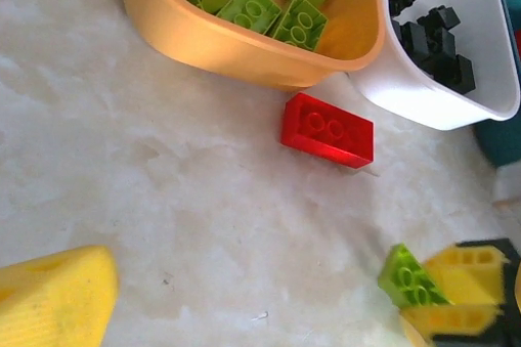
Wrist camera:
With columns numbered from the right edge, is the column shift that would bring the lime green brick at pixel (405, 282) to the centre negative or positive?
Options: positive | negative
positive
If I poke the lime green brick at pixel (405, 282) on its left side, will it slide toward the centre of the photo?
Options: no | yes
no
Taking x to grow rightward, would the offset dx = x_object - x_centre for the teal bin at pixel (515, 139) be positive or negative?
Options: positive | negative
positive
